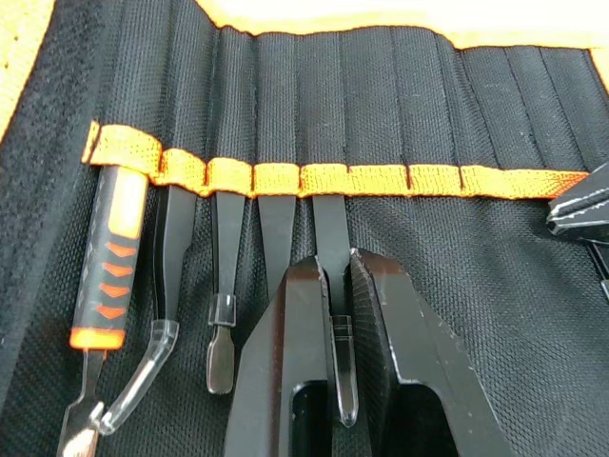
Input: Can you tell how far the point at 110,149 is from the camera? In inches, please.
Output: 3.7 in
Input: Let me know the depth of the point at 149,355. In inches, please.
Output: 3.3 in
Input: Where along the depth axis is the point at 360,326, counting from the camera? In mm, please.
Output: 80 mm
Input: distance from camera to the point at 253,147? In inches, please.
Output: 4.4 in
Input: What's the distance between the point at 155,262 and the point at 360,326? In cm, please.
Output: 5.2 cm
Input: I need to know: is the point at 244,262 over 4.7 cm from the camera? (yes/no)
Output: yes
